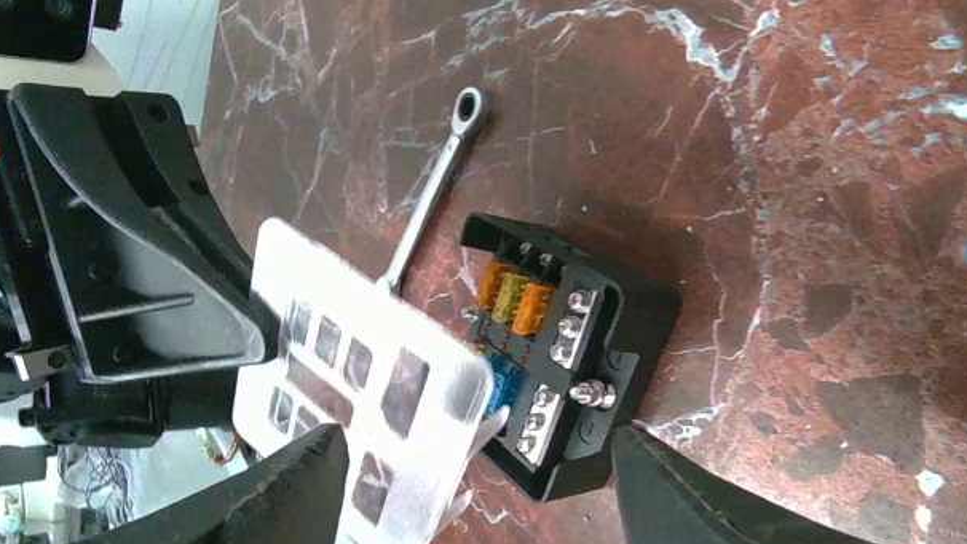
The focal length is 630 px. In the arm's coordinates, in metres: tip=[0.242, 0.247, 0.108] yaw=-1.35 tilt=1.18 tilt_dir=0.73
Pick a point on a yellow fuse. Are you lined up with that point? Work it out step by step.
Yellow fuse: pixel (536, 295)
Spot straight below the gripper: (470, 435)
Gap right in the image ≈ -0.039 m, after correcting for the viewing angle (in raw pixels, the point is right of the landing spot)
Gap up in the image ≈ 0.046 m
Image right, in the arm's axes = (cos(yaw), sin(yaw)) = (cos(-1.35), sin(-1.35)) = (0.219, -0.976)
Image up, in the arm's axes = (-sin(yaw), cos(yaw)) = (0.976, 0.219)
Move = gap right * image right + gap up * image up = -0.039 * (0.219, -0.976) + 0.046 * (0.976, 0.219) = (0.036, 0.048) m
Target = tip + move = (0.242, 0.247) + (0.036, 0.048) = (0.278, 0.295) m
Length of the move = sqrt(0.036^2 + 0.048^2) = 0.060 m
Lined up (within 0.02 m)? 0.060 >= 0.02, so no
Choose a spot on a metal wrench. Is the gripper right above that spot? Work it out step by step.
Metal wrench: pixel (469, 115)
Spot straight below the gripper: (470, 435)
Gap right in the image ≈ -0.108 m
Gap up in the image ≈ 0.144 m
Image right, in the arm's axes = (cos(yaw), sin(yaw)) = (cos(-1.35), sin(-1.35)) = (0.219, -0.976)
Image up, in the arm's axes = (-sin(yaw), cos(yaw)) = (0.976, 0.219)
Move = gap right * image right + gap up * image up = -0.108 * (0.219, -0.976) + 0.144 * (0.976, 0.219) = (0.117, 0.137) m
Target = tip + move = (0.242, 0.247) + (0.117, 0.137) = (0.359, 0.384) m
Length of the move = sqrt(0.117^2 + 0.137^2) = 0.180 m
Lined up (within 0.02 m)? 0.180 >= 0.02, so no
